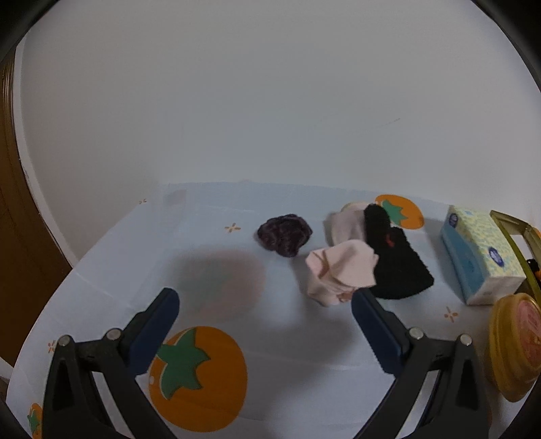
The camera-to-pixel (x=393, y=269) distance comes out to 15.4 centimeters.
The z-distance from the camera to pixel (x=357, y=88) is 22.0 centimeters.
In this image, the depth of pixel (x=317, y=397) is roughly 9.9 centimeters.
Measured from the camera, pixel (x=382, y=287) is 14.5 centimeters away.
